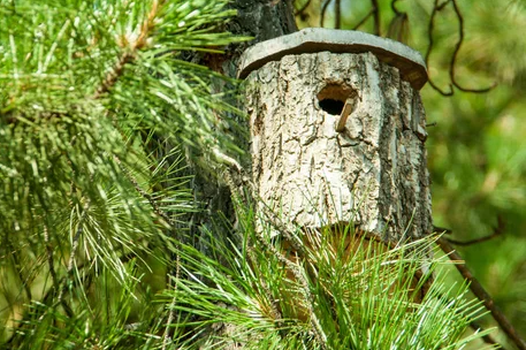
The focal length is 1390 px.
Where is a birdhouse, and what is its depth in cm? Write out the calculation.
Pixel: (340, 130)
Endpoints: (287, 36), (399, 238)
Size in the image = √((399 − 287)² + (238 − 36)²) = 231 px
Real size ≈ 25.0 cm
Distance = focal length × real size ÷ size in the image = 1390 × 25.0 ÷ 231 = 150.4 cm
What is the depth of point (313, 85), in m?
1.502
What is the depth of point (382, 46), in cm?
151.9
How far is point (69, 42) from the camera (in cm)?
117.4
